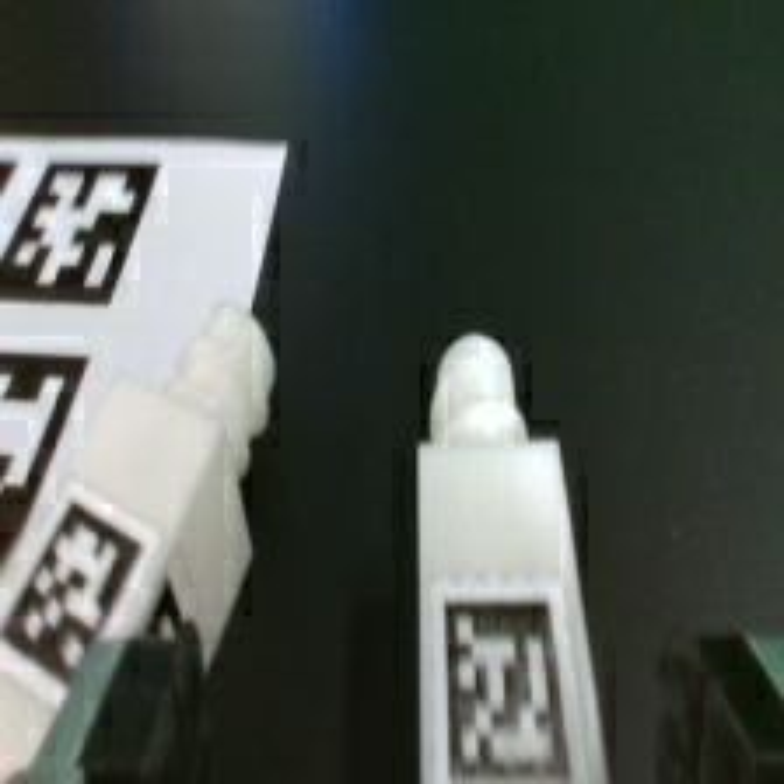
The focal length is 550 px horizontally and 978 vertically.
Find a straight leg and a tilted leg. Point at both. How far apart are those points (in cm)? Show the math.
Straight leg: pixel (491, 579), depth: about 10.6 cm
Tilted leg: pixel (159, 526), depth: about 11.4 cm
Gap across the image: about 6.7 cm
Depth gap = 11.4 - 10.6 = 0.8 cm
Straight-line distance = sqrt(gap across the image^2 + depth gap^2) = sqrt(6.7^2 + 0.8^2) = 6.7 cm
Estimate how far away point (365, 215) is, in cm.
20.5
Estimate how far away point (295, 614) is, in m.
0.139
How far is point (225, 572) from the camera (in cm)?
13.4
